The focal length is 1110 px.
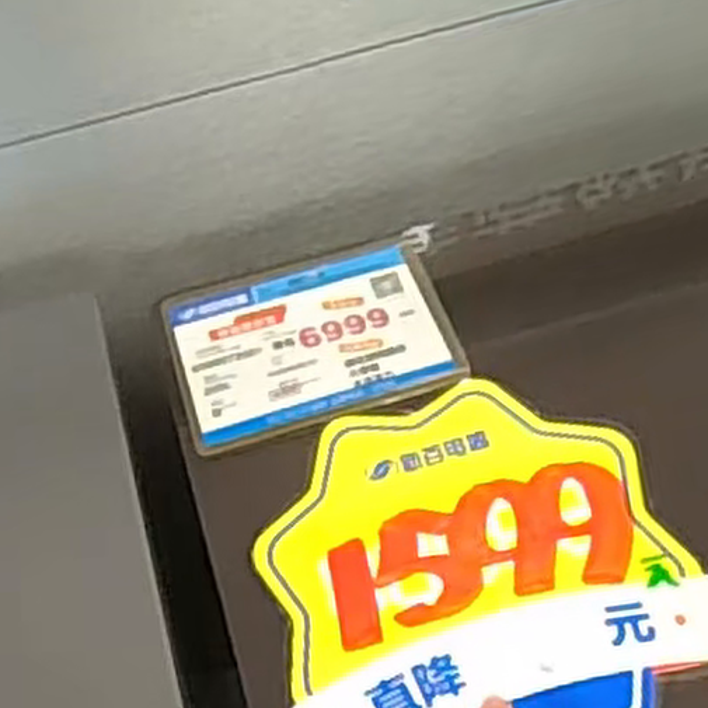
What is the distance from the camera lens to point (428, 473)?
57.3 cm

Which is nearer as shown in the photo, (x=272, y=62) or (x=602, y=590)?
(x=602, y=590)

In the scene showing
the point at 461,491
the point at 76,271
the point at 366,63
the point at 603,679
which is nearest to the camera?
the point at 603,679

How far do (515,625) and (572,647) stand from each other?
0.03 m

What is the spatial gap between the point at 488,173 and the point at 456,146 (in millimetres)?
45

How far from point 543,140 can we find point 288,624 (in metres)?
0.46

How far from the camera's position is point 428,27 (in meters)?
0.72

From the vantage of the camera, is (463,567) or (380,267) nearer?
(463,567)

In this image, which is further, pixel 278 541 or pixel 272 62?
pixel 272 62

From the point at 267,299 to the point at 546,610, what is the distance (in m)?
0.24

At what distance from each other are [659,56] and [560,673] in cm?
48.6

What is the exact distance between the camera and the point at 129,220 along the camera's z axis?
0.76m

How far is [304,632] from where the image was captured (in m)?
0.53

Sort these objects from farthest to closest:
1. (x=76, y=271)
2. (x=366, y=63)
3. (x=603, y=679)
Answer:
(x=76, y=271) → (x=366, y=63) → (x=603, y=679)

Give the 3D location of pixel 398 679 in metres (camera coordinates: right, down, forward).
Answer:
(0.020, 0.149, 0.510)

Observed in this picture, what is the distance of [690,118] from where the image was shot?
87.2 cm

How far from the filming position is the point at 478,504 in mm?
561

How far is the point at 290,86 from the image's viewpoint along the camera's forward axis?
28.06 inches

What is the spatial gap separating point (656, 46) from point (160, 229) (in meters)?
0.38

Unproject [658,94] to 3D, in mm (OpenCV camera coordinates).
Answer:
(227, -194, 838)

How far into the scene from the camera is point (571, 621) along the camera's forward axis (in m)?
0.52

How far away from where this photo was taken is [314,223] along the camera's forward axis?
0.83 m

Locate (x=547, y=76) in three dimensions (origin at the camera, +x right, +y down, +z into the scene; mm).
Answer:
(137, -198, 793)
